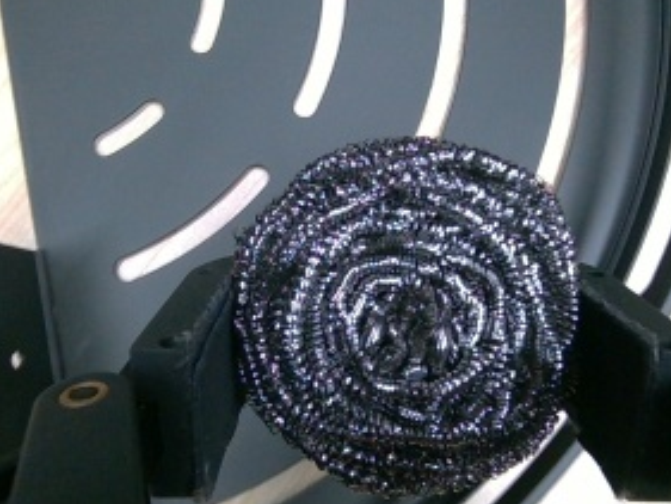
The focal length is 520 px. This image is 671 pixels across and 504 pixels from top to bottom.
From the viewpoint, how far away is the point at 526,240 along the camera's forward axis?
79mm

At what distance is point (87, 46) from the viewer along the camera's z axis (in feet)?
0.576

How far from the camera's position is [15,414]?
0.449 ft

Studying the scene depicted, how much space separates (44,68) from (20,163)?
3.3 centimetres

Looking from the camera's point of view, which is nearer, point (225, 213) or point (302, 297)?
point (302, 297)

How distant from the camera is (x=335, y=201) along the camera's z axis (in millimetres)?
81

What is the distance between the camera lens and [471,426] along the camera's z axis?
79 millimetres

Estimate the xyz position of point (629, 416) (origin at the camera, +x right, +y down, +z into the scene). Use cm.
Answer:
(4.2, 2.4, 7.2)

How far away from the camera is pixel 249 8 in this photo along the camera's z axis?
0.577 feet

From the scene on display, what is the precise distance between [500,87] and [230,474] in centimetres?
15.0

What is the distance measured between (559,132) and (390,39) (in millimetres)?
64

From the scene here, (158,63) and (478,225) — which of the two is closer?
(478,225)

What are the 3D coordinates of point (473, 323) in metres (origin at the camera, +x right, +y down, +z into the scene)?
(0.021, 0.011, 0.078)

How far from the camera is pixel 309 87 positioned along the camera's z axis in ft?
0.564

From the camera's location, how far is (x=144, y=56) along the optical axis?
0.175 metres

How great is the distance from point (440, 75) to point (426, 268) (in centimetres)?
11.3

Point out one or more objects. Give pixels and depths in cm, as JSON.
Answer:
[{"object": "black slotted tray", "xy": [82, 106], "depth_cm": 17.3}]
